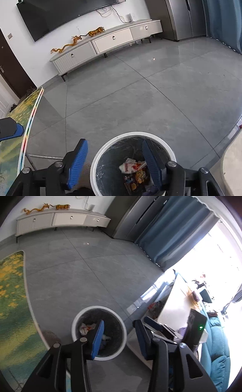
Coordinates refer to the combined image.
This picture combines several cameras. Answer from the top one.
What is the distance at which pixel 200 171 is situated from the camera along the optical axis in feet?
0.204

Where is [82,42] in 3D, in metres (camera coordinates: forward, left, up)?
(1.452, 0.520, 0.790)

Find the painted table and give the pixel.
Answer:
(5, 160)

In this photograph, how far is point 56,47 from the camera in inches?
61.13

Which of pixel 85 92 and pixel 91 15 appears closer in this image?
pixel 85 92

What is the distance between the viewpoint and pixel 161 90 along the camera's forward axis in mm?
876

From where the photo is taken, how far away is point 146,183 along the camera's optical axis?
1.140 feet

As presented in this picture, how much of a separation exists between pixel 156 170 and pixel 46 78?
2.199 m

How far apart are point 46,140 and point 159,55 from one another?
1.541m

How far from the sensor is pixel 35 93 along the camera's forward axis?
399 millimetres

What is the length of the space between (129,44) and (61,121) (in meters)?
1.606

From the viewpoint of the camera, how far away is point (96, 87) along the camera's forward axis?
1.177 metres

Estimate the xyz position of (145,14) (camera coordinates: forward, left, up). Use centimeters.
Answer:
(173.1, -46.3, 156.1)

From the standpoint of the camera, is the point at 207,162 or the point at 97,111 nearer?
the point at 207,162

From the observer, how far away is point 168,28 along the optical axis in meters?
1.543

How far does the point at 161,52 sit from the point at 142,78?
0.610 meters

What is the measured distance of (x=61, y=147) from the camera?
2.406 ft

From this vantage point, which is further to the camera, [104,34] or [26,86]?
[26,86]
